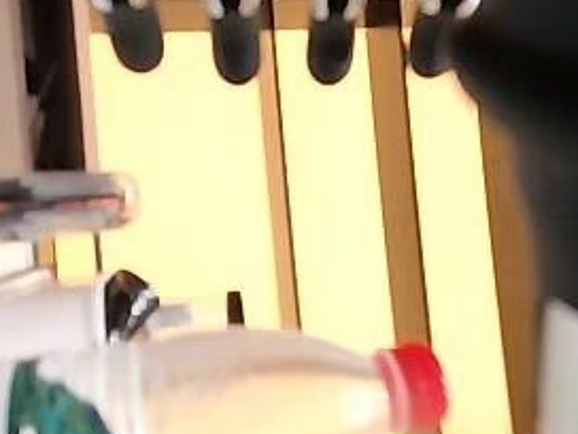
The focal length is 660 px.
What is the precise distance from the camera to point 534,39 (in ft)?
0.19

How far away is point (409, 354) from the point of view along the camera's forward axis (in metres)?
0.18

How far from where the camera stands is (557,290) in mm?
67

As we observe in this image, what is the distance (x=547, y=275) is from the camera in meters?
0.07
